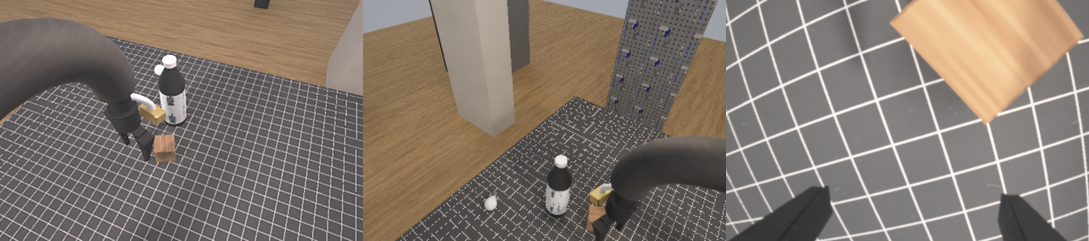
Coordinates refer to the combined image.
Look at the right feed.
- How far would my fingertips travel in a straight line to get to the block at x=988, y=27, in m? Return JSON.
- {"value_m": 0.068}
